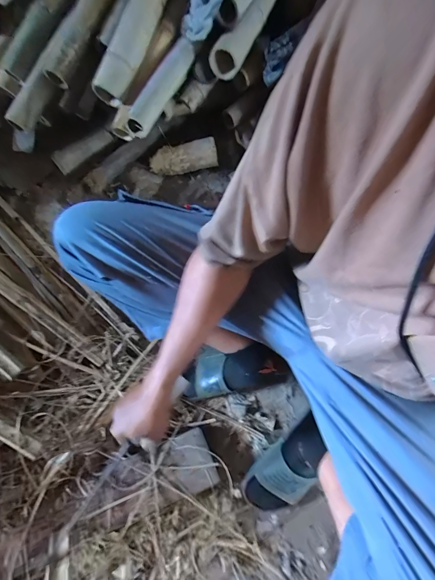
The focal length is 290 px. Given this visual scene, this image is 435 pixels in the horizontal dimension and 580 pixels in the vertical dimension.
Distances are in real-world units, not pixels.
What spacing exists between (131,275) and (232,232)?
198mm

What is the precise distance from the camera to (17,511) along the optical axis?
1.979ft

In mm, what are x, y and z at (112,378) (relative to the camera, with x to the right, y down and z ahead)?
(-240, 202, 671)

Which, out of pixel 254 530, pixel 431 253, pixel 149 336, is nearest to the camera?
pixel 431 253

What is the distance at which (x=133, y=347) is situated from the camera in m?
0.70

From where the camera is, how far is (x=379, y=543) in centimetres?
32.1

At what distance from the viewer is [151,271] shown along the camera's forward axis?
1.513 feet

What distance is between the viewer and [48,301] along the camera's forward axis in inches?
29.11

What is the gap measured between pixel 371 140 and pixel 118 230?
36.4 cm

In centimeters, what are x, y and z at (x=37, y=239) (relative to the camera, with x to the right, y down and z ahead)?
(-51.1, -14.4, 83.5)

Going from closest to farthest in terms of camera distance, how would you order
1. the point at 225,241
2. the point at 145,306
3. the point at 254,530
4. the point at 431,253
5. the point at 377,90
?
the point at 377,90 < the point at 431,253 < the point at 225,241 < the point at 145,306 < the point at 254,530

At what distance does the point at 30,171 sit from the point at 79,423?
72.4 cm

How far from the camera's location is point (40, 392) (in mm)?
648

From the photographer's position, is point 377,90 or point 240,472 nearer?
point 377,90

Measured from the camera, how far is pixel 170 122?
0.83m

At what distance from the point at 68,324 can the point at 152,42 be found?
698mm

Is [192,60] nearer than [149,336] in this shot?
No

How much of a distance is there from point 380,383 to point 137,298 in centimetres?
38.3

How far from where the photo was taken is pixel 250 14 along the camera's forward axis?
2.304 feet

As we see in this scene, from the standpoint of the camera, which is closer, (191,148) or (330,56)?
(330,56)

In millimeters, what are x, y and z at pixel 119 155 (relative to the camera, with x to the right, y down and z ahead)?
(-279, -383, 836)

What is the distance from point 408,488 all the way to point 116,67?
35.66 inches

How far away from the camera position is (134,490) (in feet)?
2.01
